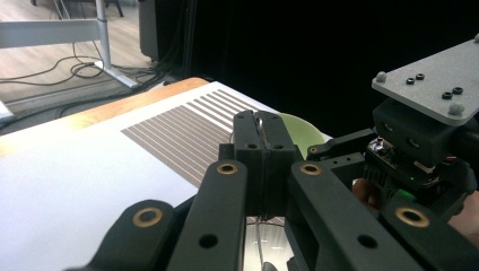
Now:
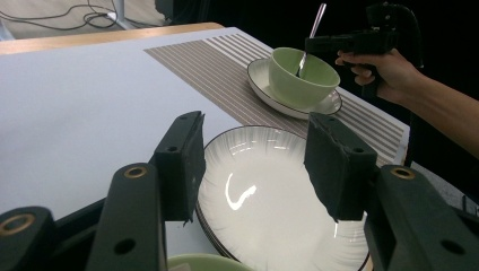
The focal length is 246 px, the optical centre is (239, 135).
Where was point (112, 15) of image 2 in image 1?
[99, 63]
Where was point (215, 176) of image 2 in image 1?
out of view
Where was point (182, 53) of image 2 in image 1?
[162, 127]
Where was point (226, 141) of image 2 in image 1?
hidden
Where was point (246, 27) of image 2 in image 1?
[231, 64]
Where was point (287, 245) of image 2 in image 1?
out of view
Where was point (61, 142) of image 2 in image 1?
out of view
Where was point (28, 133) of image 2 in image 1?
out of view
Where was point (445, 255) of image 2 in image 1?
on the gripper
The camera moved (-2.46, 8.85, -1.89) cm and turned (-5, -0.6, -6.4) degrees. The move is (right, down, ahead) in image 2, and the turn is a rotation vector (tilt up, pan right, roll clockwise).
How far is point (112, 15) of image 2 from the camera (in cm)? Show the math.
Same point in image 1: (99, 63)
Lens distortion: small
Corrected for the turn = (99, 63) rotated by (5, 0.6, 6.4) degrees = (108, 24)
Disparity in y = 24 - 15 = 9 px, too small to triangulate
Depth ~ 200.1 cm
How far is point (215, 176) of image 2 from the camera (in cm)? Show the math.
Same point in image 1: out of view, so can't triangulate
Depth ~ 25.7 cm
